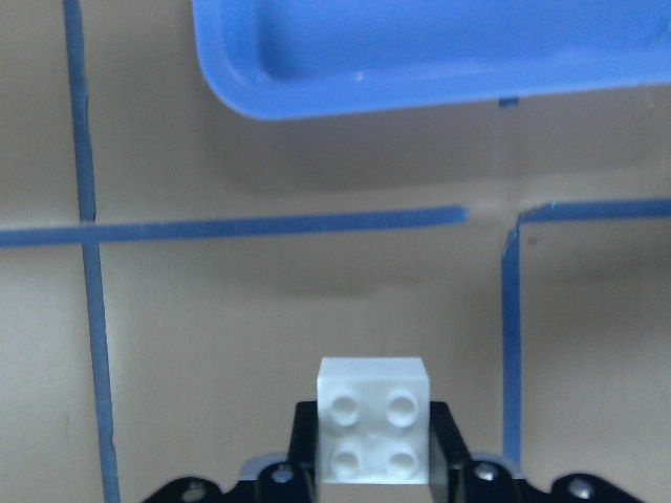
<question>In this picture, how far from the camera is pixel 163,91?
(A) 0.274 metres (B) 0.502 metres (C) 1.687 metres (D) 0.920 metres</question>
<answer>A</answer>
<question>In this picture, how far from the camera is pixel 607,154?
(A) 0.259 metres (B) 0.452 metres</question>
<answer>A</answer>
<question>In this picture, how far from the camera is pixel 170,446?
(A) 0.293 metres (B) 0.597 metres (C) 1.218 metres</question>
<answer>A</answer>
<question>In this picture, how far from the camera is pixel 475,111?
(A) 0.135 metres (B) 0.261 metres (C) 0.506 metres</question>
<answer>B</answer>
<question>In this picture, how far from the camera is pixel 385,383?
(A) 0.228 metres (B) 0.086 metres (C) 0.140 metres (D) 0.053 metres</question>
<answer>C</answer>
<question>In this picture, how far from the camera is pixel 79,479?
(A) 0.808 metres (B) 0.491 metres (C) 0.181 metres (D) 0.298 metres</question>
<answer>D</answer>
